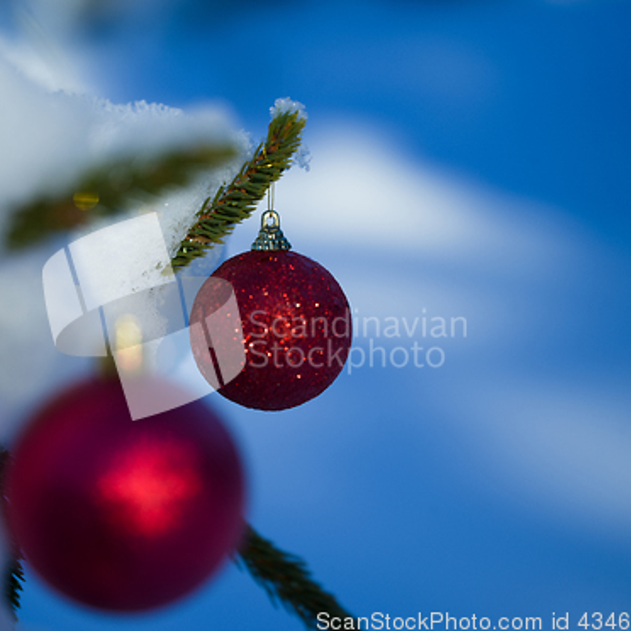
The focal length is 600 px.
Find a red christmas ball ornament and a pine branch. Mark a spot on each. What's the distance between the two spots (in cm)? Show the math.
Red christmas ball ornament: at (124, 497), depth: about 14.8 cm
Pine branch: at (111, 190), depth: about 15.8 cm
Difference across the image: about 7.8 cm
Depth difference = 15.8 - 14.8 = 1.0 cm
Straight-line distance = sqrt(difference across the image^2 + depth difference^2) = sqrt(7.8^2 + 1.0^2) = 7.9 cm
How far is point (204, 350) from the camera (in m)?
0.157
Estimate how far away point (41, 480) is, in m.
0.155
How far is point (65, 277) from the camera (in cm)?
16.2
